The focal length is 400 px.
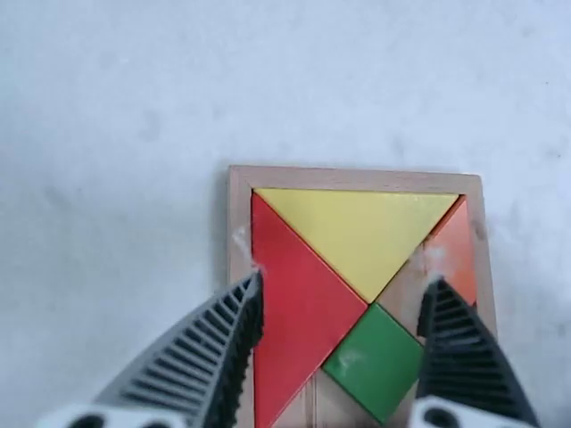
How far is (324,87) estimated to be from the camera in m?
0.187

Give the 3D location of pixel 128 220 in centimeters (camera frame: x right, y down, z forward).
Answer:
(-6.2, 0.2, 15.9)

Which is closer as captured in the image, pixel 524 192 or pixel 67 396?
pixel 67 396

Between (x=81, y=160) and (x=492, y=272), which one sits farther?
(x=492, y=272)

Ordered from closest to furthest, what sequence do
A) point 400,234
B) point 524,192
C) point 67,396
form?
1. point 67,396
2. point 400,234
3. point 524,192

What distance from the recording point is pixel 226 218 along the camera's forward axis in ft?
0.550

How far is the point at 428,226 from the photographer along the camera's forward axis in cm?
17.5

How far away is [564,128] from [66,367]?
258 mm

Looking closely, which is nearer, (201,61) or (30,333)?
(30,333)

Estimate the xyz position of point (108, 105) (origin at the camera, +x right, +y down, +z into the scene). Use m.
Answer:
(-0.072, -0.044, 0.164)

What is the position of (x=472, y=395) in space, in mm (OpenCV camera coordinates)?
(39, 38, 84)

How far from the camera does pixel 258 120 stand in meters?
0.177

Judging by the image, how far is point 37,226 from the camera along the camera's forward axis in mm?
152

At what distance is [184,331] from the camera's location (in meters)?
0.098

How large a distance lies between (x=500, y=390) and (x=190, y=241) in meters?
0.118

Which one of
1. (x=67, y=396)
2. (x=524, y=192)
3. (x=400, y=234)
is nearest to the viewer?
(x=67, y=396)

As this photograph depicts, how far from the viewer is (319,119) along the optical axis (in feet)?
0.604

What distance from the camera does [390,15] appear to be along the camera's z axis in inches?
7.90

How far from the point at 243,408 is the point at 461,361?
0.088 metres

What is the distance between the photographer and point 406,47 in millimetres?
200

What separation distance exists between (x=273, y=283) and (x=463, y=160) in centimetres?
11.3

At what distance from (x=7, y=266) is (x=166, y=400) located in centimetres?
10.5

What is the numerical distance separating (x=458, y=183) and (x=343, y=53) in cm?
8.1
